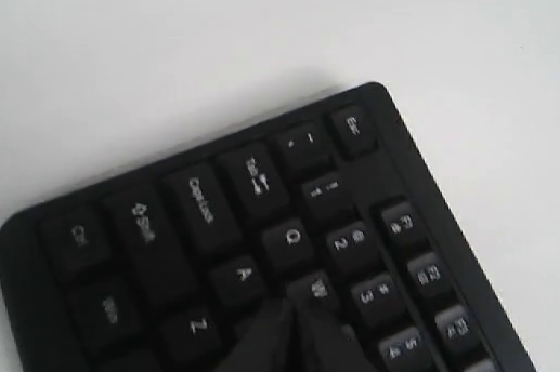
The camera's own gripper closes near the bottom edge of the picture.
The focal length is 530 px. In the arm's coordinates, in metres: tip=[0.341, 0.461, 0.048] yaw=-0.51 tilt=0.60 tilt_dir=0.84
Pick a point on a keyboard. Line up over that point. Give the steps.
Keyboard: at (133, 275)
Going straight down, the gripper lands at: (259, 357)
Gap right in the picture: about -0.041 m
Gap up in the picture: about 0.024 m
Picture right, in the arm's axes = (cos(yaw), sin(yaw)) = (cos(-0.51), sin(-0.51)) = (0.873, -0.488)
Picture up, in the arm's axes = (-sin(yaw), cos(yaw)) = (0.488, 0.873)
Move = gap right * picture right + gap up * picture up = -0.041 * (0.873, -0.488) + 0.024 * (0.488, 0.873) = (-0.024, 0.041) m
New position = tip + move = (0.341, 0.461) + (-0.024, 0.041) = (0.317, 0.502) m
Length of the move = sqrt((-0.024)^2 + 0.041^2) = 0.048 m
Lined up to begin with (within 0.02 m)? 0.048 >= 0.02, so no
